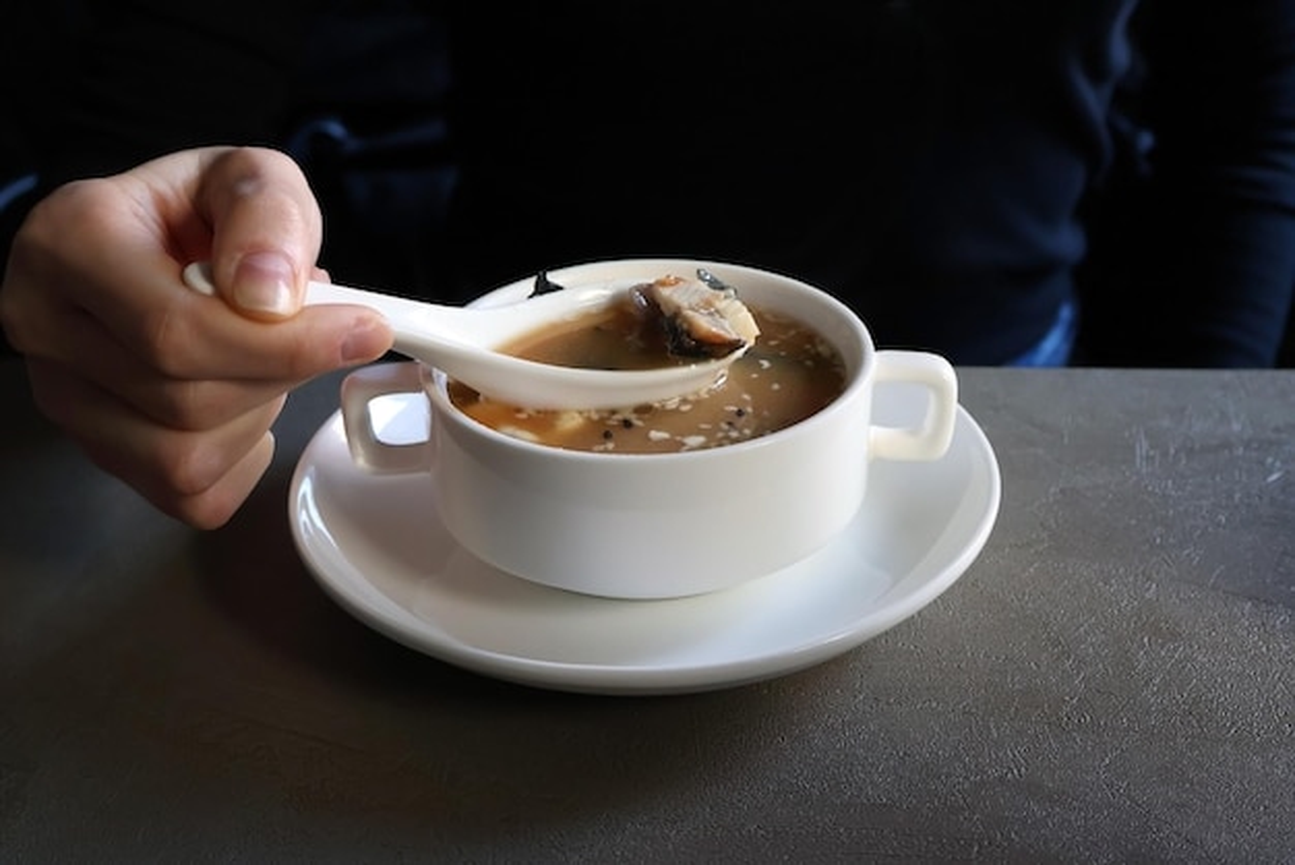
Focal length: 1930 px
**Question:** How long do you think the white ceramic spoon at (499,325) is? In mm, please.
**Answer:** About 128 mm, I think.

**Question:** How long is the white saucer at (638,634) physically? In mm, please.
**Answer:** Approximately 154 mm.

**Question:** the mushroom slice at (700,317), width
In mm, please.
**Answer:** I'd put it at 18 mm.

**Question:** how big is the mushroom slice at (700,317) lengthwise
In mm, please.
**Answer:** I'd guess 31 mm.

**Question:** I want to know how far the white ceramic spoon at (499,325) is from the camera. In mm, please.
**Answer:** I'd estimate 492 mm.

